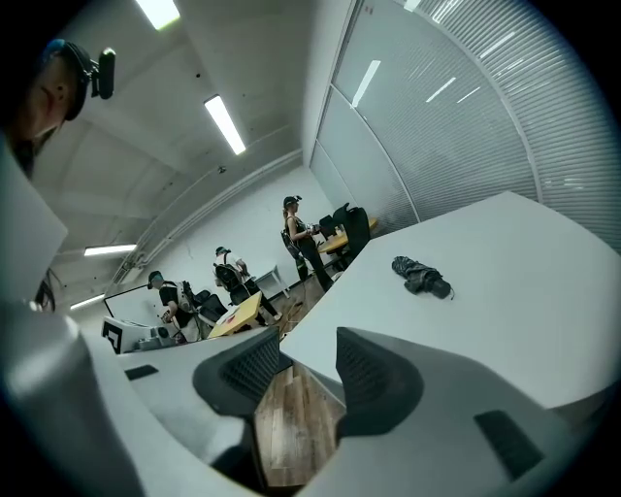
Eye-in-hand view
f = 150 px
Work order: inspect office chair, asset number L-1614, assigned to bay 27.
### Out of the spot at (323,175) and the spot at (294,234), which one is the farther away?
The spot at (323,175) lies farther out.

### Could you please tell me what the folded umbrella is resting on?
The folded umbrella is resting on a white table.

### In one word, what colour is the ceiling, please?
White

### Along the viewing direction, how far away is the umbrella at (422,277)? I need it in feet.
The depth is 1.1 feet.

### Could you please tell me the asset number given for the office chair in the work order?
The asset number given for the office chair is L-1614.

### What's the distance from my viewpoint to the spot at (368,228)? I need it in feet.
It's 3.7 feet away.

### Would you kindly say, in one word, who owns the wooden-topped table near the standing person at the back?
Unknown

